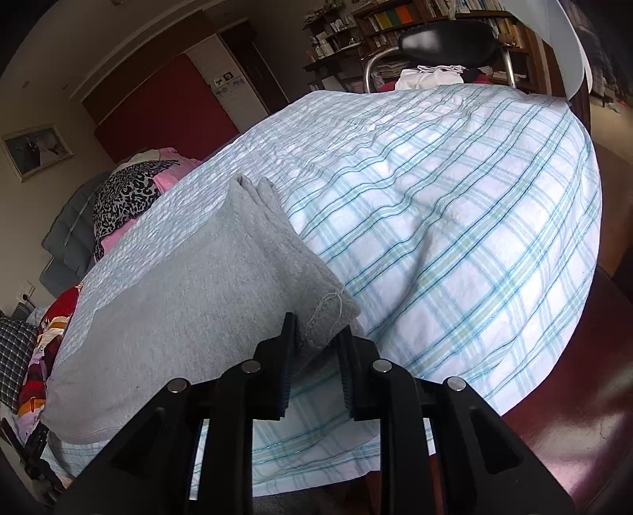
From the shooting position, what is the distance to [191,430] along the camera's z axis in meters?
0.053

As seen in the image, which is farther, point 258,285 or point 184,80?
point 184,80

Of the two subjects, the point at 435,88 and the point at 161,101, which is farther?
the point at 161,101

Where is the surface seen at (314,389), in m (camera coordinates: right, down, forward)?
(0.001, 0.075, 0.127)

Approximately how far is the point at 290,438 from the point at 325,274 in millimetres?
104

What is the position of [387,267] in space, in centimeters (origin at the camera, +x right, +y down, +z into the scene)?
(4.5, 0.5, 14.5)

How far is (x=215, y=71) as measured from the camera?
275.9cm

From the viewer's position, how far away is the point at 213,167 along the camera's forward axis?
66.8 centimetres

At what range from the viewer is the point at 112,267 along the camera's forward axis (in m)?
0.637

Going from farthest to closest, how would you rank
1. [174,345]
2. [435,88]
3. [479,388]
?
[435,88]
[174,345]
[479,388]

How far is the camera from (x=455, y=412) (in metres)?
0.050

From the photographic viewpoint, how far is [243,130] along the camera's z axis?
3326mm

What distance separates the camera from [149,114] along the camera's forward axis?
2477 millimetres

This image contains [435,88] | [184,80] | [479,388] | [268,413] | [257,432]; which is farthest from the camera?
[184,80]

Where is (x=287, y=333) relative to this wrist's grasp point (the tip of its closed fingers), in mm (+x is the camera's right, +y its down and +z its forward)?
(-12, -5, -30)

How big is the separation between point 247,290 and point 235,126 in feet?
12.490

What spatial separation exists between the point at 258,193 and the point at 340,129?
8.96 inches

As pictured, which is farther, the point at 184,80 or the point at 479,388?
the point at 184,80

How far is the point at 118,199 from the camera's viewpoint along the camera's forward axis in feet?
3.188

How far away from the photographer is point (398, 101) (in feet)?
1.105

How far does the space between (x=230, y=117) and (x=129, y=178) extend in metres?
2.662

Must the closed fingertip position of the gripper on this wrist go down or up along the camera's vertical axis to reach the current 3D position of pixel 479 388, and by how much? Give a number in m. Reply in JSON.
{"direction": "down", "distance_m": 0.029}

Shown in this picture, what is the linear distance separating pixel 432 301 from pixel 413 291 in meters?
0.012

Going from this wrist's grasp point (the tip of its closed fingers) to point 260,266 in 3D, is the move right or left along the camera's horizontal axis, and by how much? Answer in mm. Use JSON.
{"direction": "left", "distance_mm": 39}

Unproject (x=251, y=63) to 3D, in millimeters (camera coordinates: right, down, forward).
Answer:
(-1429, -4484, 4113)

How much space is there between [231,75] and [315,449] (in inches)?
172.21

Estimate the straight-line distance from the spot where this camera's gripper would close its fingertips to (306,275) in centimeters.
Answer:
2.9
